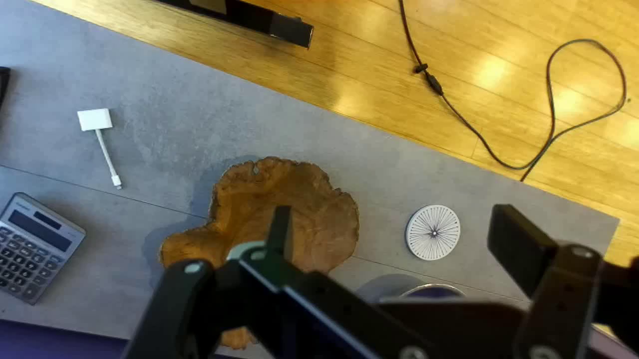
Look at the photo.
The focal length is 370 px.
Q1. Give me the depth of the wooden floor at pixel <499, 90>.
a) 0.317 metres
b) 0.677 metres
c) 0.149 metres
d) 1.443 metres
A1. d

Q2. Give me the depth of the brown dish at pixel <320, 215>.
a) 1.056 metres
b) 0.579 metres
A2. b

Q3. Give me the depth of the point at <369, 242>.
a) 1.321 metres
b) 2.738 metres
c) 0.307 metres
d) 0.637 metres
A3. d

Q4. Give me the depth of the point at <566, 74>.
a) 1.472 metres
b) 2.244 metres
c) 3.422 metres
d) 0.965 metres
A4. a

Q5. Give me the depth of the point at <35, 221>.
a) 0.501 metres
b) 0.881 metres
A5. a

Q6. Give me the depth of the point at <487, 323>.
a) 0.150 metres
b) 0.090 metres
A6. b

